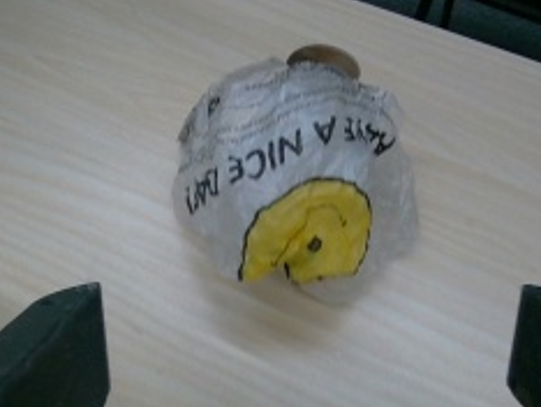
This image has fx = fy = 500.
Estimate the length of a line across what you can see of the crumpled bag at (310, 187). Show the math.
True size ≈ 12.6 cm
Edge pixels: (210, 87), (386, 264)
Size in the image = √((386 − 210)² + (264 − 87)²) = 250 px
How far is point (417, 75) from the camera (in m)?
0.339
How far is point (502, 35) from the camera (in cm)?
139.7
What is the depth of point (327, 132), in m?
0.210
